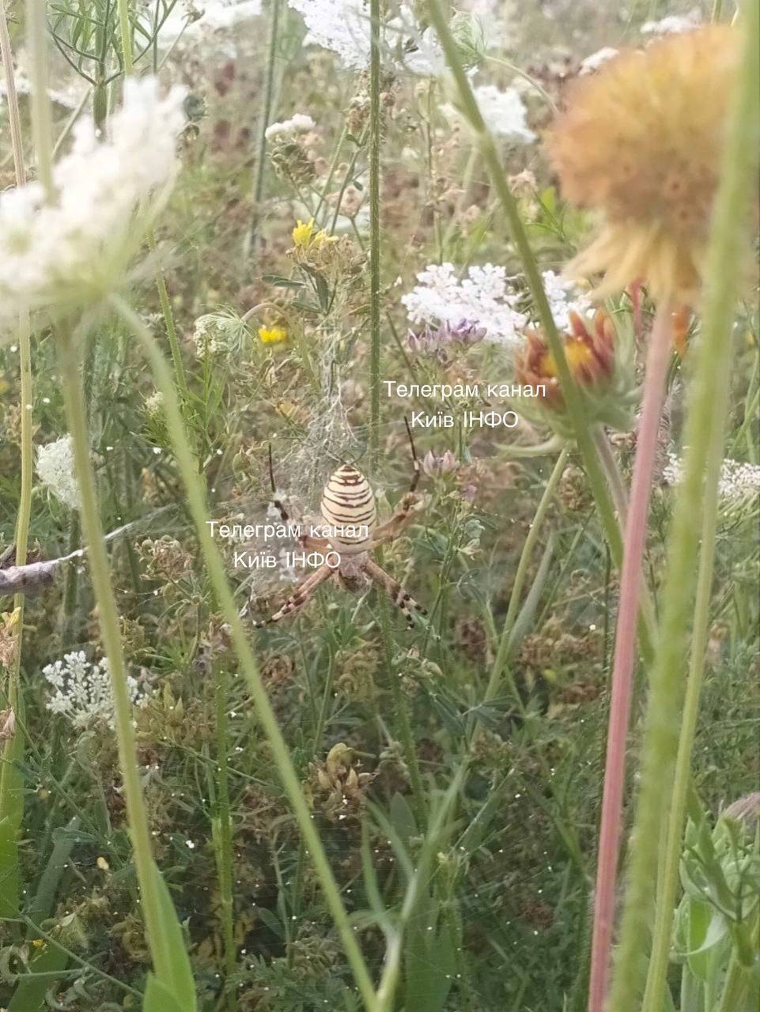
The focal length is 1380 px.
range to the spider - 26 cm.
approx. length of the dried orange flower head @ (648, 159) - 3 cm.
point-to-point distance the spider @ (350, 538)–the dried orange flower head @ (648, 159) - 11 cm.
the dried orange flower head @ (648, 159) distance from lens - 17 cm.
